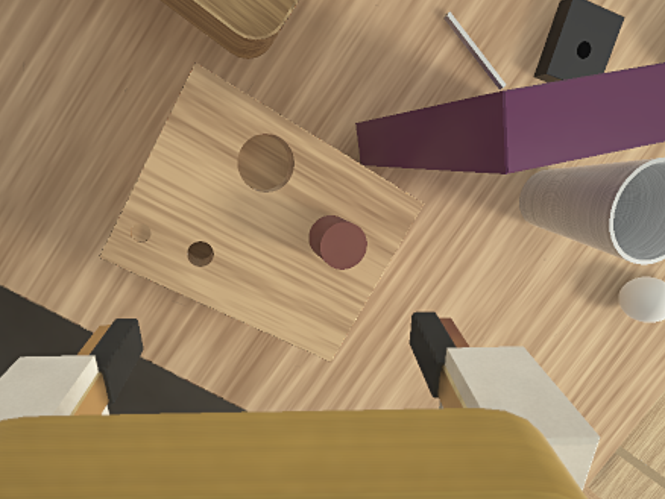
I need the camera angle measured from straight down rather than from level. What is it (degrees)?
20
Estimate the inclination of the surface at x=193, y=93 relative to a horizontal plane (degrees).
0
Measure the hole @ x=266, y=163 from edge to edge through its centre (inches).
1.5
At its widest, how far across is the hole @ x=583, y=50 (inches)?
0.5
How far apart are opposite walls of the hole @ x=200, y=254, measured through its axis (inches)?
0.7
